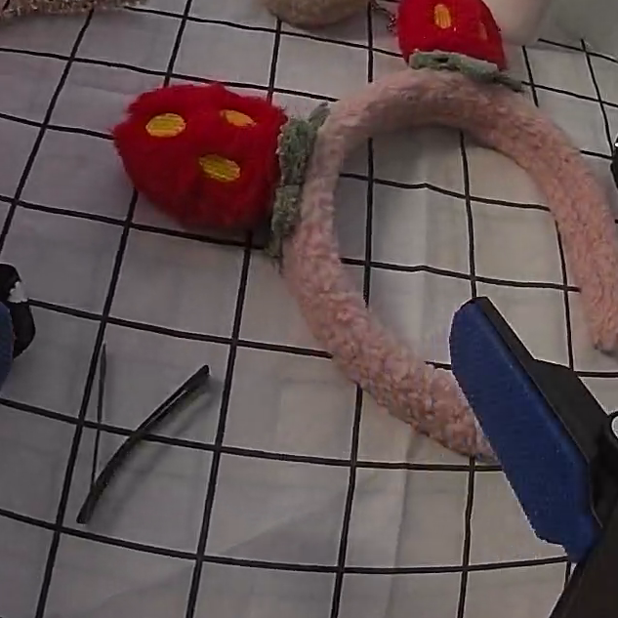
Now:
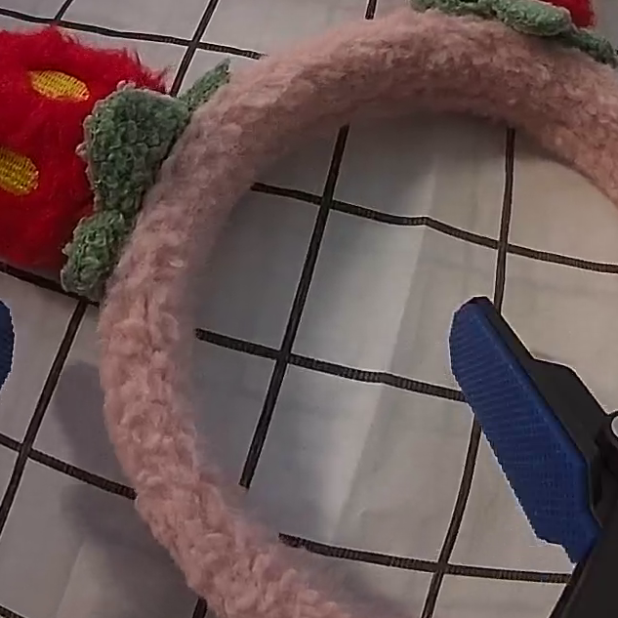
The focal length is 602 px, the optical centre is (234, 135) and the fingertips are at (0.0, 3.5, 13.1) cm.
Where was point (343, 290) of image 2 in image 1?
[391, 226]
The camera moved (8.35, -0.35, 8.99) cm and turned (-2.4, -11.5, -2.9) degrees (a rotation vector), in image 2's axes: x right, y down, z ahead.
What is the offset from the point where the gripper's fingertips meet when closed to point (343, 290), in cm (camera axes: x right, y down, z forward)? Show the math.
Match in image 1: (391, 226)
Lens distortion: small
Corrected for the turn = (391, 226) rotated by (2.4, 11.5, 2.9) degrees = (523, 218)
Disparity in x = 523 − 343 = 180 px
Pixels from centre = 523 − 234 = 289 px
Depth = (focal length × move right − pixels from centre × move ahead) / disparity = (602 × 8.35 − 289 × 8.99) / 180 = (5026.7 − 2598.11) / 180 = 2428.59 / 180 = 13.5 cm
Right of the camera = (x − centre x) × depth / focal length = (343 − 234) × 13.5 / 602 = 2.4 cm
Down from the camera = (y − centre y) × depth / focal length = (290 − 135) × 13.5 / 602 = 3.5 cm
Offset = (right, down, depth) − fingertips = (2.4, 3.5, 13.5) − (0.0, 3.5, 13.1) = (2.4, 0.0, 0.4) cm
If I closed now, would that point be between the fingertips? maybe
